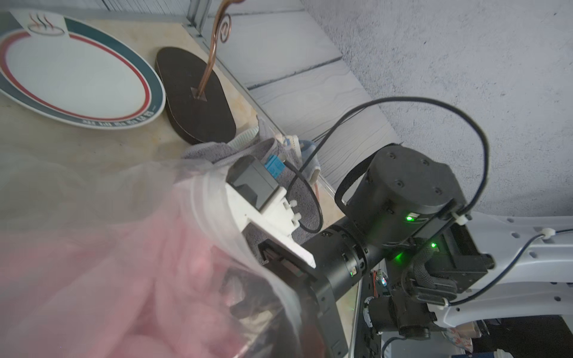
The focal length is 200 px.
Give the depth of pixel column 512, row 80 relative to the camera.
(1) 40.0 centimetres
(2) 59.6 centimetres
(1) 40.0 centimetres
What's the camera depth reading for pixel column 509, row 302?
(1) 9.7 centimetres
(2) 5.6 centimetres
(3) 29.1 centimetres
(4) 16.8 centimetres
(3) 29.1 centimetres
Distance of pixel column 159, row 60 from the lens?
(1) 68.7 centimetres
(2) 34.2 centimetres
(2) 34.2 centimetres
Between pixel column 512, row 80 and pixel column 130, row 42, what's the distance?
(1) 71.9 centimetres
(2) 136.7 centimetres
(1) 71.9 centimetres
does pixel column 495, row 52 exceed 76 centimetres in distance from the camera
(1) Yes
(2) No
(2) No
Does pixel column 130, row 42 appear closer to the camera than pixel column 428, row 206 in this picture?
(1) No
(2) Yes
(1) No
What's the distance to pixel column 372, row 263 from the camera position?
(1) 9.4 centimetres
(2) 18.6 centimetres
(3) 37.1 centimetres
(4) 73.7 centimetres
(2) 18.6 centimetres
